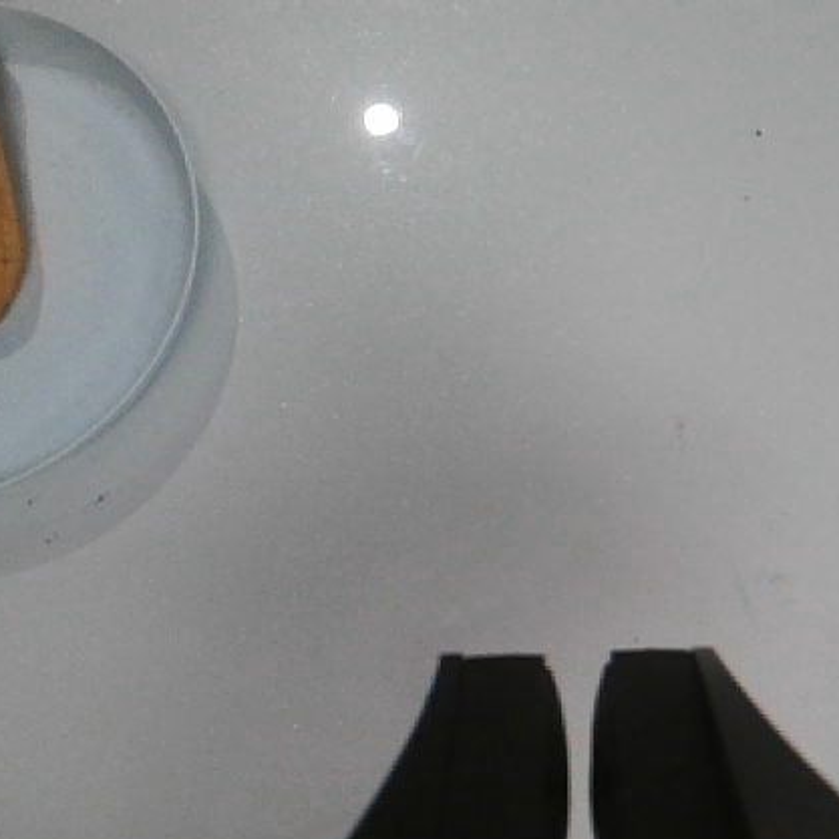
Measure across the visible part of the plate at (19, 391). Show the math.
Actual span: about 16.2 cm
Opposite edges: (23, 477), (104, 48)
Span in the image = sqrt((104 - 23)^2 + (477 - 48)^2) = 437 px
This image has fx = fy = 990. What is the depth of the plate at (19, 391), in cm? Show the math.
Depth = focal length * actual span / span in the image = 990 * 16.2 / 437 = 36.7 cm
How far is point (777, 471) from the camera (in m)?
0.345
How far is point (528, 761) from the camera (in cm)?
9.0
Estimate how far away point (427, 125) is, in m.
0.372
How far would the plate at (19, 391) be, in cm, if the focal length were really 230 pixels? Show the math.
Depth = focal length * actual span / span in the image = 230 * 16.2 / 437 = 8.5 cm
